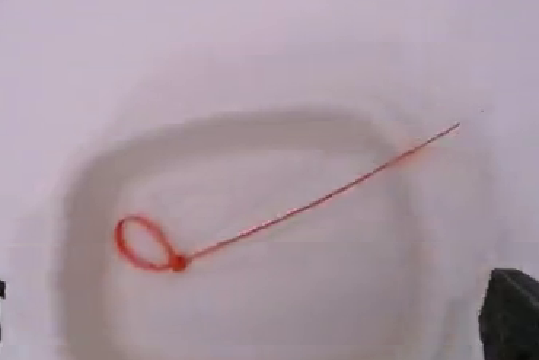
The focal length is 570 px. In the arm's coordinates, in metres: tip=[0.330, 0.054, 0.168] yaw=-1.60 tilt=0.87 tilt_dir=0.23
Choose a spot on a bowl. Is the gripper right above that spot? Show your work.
Bowl: pixel (327, 314)
Going straight down, the gripper lands at: (372, 317)
Gap right in the picture ≈ -0.022 m
Gap up in the picture ≈ 0.001 m
Picture right, in the arm's axes = (cos(yaw), sin(yaw)) = (cos(-1.60), sin(-1.60)) = (-0.029, -1.000)
Picture up, in the arm's axes = (-sin(yaw), cos(yaw)) = (1.000, -0.029)
Move = gap right * picture right + gap up * picture up = -0.022 * (-0.029, -1.000) + 0.001 * (1.000, -0.029) = (0.002, 0.022) m
Target = tip + move = (0.330, 0.054) + (0.002, 0.022) = (0.332, 0.076) m
Length of the move = sqrt(0.002^2 + 0.022^2) = 0.022 m
Lined up (within 0.02 m)? 0.022 >= 0.02, so no
